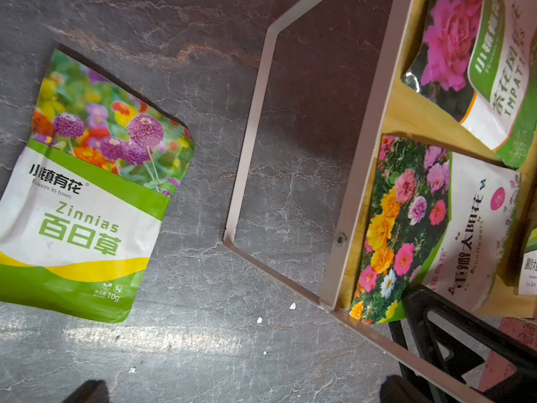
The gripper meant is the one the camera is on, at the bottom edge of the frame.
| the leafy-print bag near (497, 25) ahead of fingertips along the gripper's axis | 13 centimeters |
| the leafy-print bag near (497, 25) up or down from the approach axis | up |
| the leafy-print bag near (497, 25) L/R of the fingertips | right |
